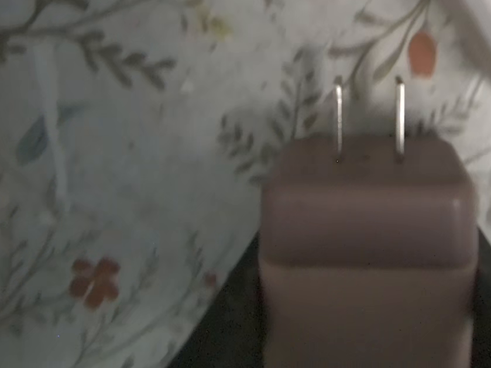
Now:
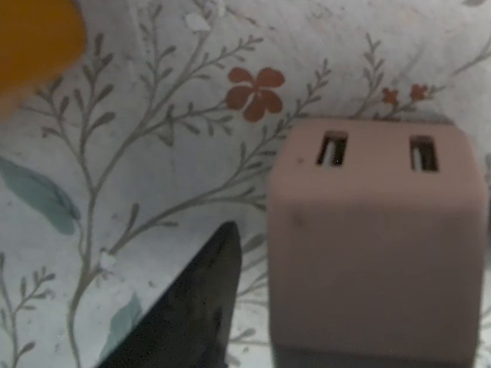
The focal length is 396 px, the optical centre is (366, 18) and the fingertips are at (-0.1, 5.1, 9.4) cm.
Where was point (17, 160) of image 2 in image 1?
out of view
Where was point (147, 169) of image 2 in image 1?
out of view
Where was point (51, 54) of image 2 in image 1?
out of view
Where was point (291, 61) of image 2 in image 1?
[124, 251]
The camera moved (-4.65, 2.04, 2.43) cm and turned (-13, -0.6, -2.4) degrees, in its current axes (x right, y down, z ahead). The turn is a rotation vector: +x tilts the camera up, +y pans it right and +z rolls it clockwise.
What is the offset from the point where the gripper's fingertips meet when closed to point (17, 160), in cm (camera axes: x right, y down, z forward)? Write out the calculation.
In image 1: out of view, so can't triangulate
Depth by eye ≈ 10.1 cm
Right of the camera ≈ -8.9 cm
Down from the camera ≈ 3.4 cm
From the fingertips = (right, down, depth) - fingertips = (-8.9, 3.4, 10.1) - (-0.1, 5.1, 9.4) = (-8.8, -1.7, 0.7) cm
Is that point where the fingertips would close? no
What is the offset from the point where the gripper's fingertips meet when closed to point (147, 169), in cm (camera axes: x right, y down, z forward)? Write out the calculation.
In image 1: out of view, so can't triangulate
Depth by eye ≈ 9.9 cm
Right of the camera ≈ -5.5 cm
Down from the camera ≈ 3.5 cm
From the fingertips = (right, down, depth) - fingertips = (-5.5, 3.5, 9.9) - (-0.1, 5.1, 9.4) = (-5.4, -1.6, 0.5) cm
Is that point where the fingertips would close? no
